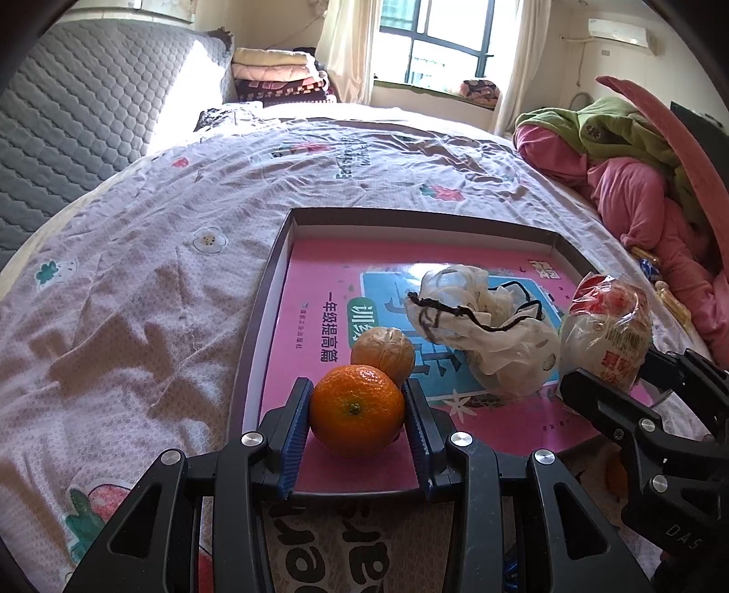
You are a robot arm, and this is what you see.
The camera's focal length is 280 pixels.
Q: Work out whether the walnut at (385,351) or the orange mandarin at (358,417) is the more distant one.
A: the walnut
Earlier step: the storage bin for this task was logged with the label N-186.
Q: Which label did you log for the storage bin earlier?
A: The storage bin was logged with the label N-186.
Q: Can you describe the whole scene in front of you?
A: I see a bedroom in daylight, with a shallow pink-bottomed box resting on patterned bedding. A mandarin sits between my gripper's jaws, with a walnut, a white pouch with a black cord and a plastic-wrapped item nearby. Behind them are folded bedding, a curtained window and a heap of pink and green fabric.
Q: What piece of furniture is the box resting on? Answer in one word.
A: Bed
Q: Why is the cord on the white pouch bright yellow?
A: The cord on the white pouch is actually black, not yellow.
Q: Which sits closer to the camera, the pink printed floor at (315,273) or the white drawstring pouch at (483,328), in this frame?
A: the white drawstring pouch
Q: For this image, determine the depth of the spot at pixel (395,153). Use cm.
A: 48.7 cm
